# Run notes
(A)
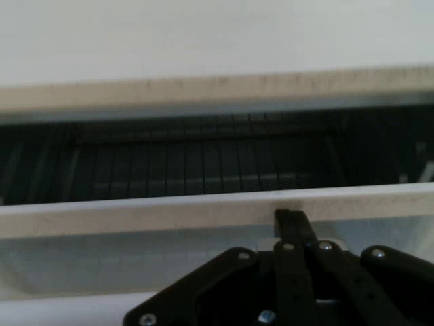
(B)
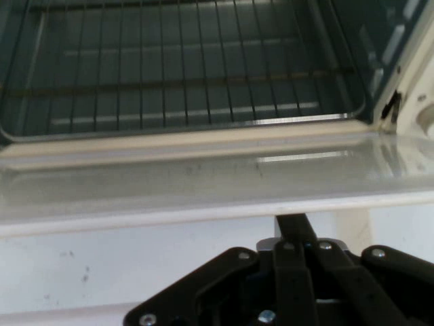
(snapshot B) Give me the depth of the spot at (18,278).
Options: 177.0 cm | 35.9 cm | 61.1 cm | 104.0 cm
35.9 cm
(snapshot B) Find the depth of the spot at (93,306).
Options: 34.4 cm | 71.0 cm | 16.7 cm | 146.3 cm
34.4 cm
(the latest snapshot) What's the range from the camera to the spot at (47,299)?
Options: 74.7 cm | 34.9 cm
34.9 cm
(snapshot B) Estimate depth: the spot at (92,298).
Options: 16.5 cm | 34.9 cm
34.9 cm
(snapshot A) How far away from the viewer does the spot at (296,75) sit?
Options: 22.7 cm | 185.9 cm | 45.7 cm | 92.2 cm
22.7 cm
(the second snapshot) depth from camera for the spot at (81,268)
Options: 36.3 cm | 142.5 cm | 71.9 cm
36.3 cm
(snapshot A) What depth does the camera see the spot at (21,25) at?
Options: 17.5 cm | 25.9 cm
25.9 cm
